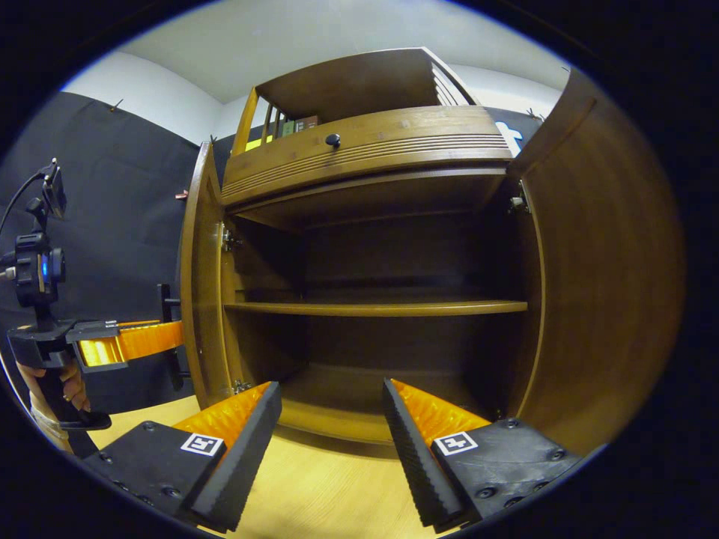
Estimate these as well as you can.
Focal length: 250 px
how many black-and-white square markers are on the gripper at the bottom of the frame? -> There are two, one on each jaw.
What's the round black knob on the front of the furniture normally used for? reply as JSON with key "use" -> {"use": "gripping to pull open the drawer or panel it's attached to"}
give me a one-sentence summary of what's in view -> A fisheye view of an open, empty-looking brown wooden cabinet on a light wood surface, with black and orange gripper jaws in front and another gripper held by a hand at the left.
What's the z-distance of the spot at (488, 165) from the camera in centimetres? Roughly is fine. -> 29 cm
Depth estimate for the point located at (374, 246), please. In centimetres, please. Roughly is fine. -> 71 cm
